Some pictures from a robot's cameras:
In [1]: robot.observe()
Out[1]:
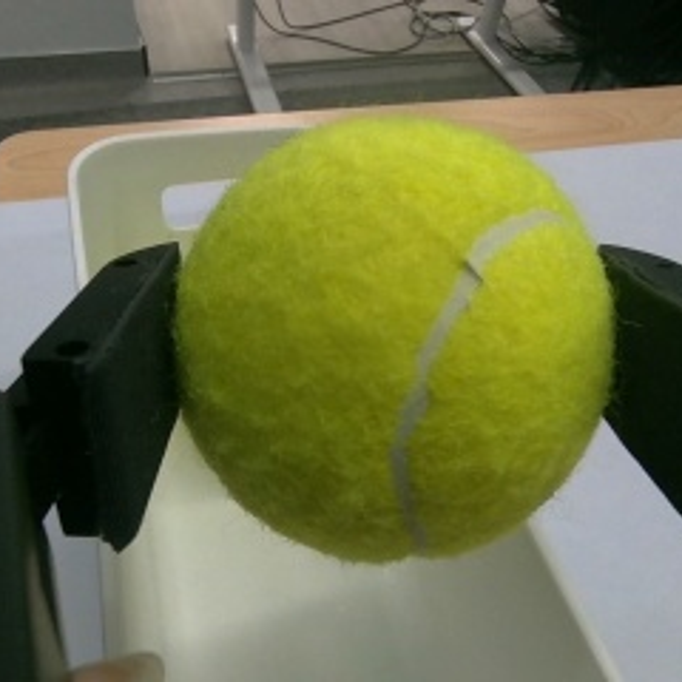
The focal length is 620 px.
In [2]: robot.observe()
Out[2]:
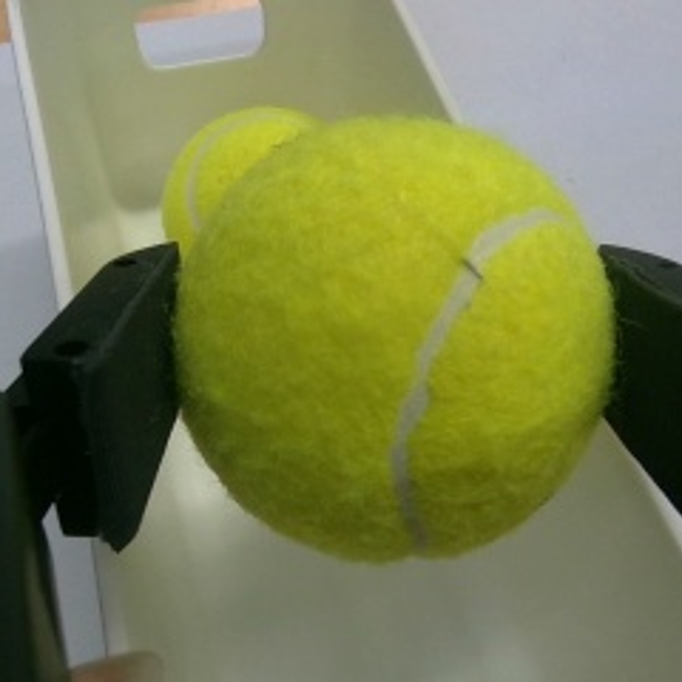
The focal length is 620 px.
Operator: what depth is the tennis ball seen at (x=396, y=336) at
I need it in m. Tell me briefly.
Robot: Roughly 0.063 m.
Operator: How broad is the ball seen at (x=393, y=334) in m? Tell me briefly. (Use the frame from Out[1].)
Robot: 0.055 m
